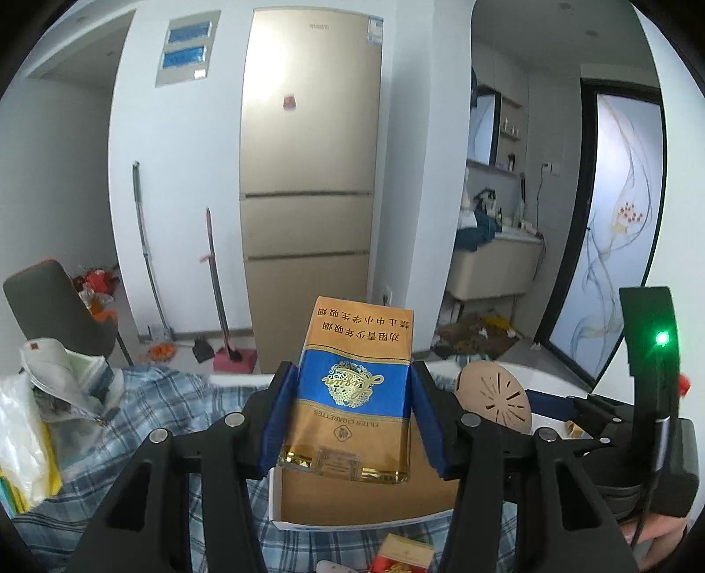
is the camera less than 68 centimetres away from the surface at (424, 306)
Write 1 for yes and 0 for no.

0

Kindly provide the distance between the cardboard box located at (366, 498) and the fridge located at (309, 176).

98.1 centimetres.

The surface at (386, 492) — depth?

26.7 centimetres.

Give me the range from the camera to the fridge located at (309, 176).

93.3 centimetres.

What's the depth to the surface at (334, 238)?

107.7 centimetres.

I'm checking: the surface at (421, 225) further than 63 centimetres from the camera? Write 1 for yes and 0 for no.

1

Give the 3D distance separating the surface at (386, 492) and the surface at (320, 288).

95.0 centimetres.

